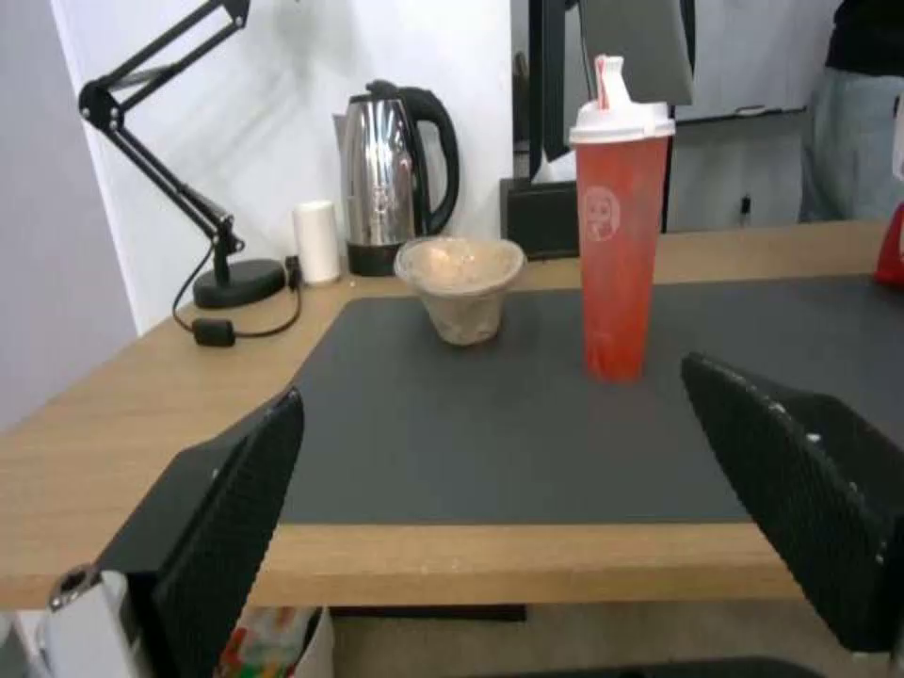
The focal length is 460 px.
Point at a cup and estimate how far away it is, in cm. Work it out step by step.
Pixel: (620, 135)
Edges: (578, 214), (660, 224)
Apparent size = √((660 − 578)² + (224 − 214)²) = 83 px
True size ≈ 6.9 cm
Distance = focal length × true size / apparent size = 460 × 6.9 / 83 = 38.2 cm
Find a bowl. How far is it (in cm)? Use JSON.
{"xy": [469, 290], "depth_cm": 46.1}
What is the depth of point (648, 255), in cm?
40.8
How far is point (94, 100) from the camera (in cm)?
66.0
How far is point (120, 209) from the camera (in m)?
0.96
